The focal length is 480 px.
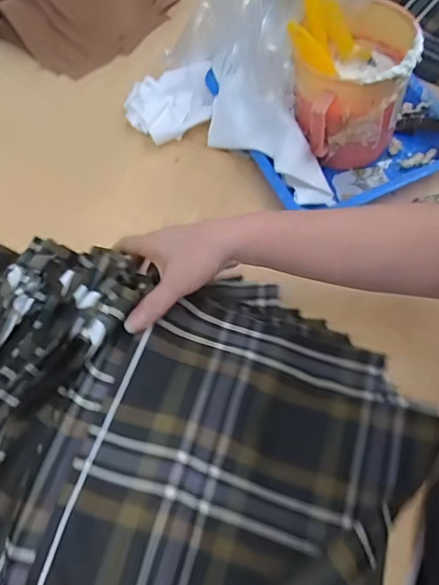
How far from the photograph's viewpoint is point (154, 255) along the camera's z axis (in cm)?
42.3

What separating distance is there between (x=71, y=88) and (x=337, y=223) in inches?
19.40

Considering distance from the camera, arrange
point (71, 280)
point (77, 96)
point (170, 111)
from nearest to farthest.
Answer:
1. point (71, 280)
2. point (170, 111)
3. point (77, 96)

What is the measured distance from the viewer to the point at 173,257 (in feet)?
1.323

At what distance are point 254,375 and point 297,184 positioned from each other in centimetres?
22.4

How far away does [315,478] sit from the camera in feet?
1.235

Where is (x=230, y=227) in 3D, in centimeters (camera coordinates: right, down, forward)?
(0.9, -5.2, 39.8)

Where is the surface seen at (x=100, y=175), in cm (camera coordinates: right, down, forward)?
(-15.3, -15.0, 64.3)

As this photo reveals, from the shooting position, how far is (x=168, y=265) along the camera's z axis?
0.405 metres

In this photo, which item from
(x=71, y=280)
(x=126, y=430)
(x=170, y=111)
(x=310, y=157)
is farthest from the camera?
(x=170, y=111)

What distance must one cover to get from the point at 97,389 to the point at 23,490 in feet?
0.306

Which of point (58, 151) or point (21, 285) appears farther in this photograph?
point (58, 151)

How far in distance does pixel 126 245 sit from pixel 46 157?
1.338ft

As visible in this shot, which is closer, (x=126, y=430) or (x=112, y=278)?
(x=126, y=430)

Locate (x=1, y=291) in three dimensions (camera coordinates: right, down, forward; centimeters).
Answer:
(-19.9, 0.1, 45.1)

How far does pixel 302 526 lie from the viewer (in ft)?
1.171

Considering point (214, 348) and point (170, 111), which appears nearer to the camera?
point (214, 348)

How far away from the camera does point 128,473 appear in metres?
0.344

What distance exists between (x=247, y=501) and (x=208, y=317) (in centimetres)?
16.9

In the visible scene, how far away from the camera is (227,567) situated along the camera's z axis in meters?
0.325

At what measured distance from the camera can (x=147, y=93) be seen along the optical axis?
61.0 centimetres

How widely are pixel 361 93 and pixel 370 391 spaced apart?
0.912ft

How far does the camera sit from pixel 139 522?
12.78 inches
